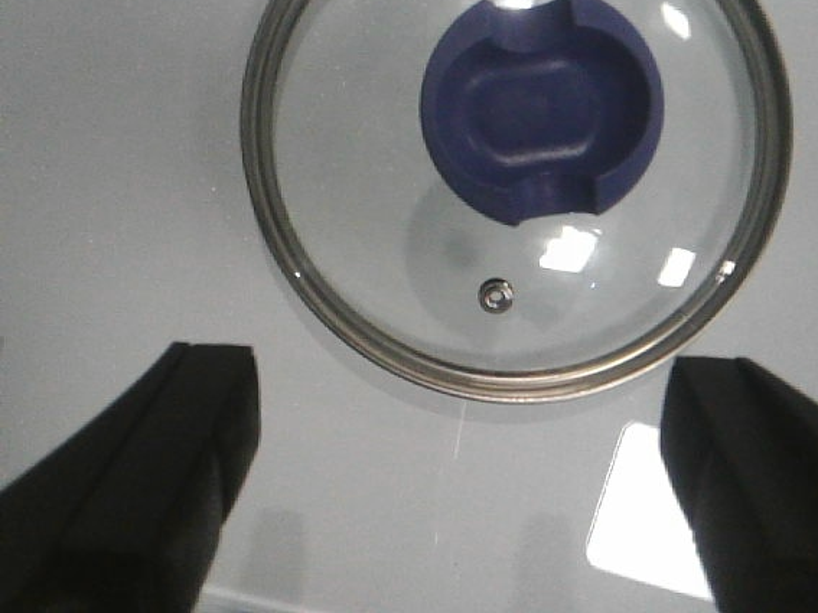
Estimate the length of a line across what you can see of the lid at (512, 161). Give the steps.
True size: about 17.4 cm
Endpoints: (245, 161), (788, 161)
Apparent size = 788 - 245 = 543 px
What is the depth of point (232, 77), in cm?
22.9
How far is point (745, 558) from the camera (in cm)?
8.2
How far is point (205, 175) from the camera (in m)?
0.229
